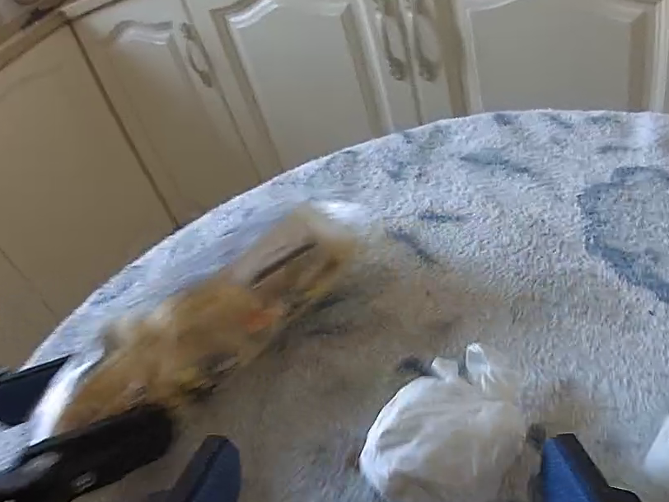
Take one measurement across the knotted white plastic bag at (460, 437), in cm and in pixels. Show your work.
True size ≈ 3.3 cm
Edges: (393, 398), (510, 466)
Size in the image = √((510 − 393)² + (466 − 398)²) = 135 px
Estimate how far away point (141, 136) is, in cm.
108.2
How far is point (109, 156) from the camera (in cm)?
106.6
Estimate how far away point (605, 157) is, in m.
0.21
